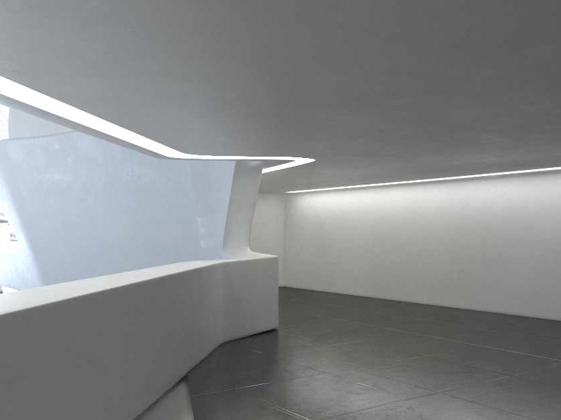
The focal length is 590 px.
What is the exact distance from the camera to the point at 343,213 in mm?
21861

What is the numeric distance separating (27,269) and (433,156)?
54.4 ft

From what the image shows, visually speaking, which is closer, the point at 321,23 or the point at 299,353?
the point at 321,23

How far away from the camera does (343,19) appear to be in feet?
14.5

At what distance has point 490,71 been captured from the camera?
6.13 meters

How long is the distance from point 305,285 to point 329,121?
51.1 feet

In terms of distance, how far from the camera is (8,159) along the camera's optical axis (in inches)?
863

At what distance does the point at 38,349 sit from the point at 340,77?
3.85m

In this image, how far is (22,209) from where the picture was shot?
21.5 metres

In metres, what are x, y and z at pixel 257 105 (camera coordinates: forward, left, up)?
(7.17, 0.28, 1.26)

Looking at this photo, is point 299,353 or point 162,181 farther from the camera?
point 162,181

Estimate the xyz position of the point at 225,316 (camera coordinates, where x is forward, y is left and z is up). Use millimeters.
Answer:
(12180, 1134, -2207)

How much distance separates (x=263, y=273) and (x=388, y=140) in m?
4.54

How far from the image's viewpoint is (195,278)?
10040 mm

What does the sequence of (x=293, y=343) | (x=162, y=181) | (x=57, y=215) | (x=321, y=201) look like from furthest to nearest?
(x=321, y=201)
(x=57, y=215)
(x=162, y=181)
(x=293, y=343)

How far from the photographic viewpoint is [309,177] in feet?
56.4

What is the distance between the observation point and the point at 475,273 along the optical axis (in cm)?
1745

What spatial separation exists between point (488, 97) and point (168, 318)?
5238 mm

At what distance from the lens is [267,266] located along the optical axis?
13529mm

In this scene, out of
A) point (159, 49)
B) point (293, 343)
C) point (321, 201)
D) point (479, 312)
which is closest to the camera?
point (159, 49)

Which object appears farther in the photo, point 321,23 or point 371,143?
point 371,143

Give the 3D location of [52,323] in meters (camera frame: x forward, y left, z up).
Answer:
(5.21, 2.05, -1.01)

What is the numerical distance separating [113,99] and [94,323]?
2.47 m
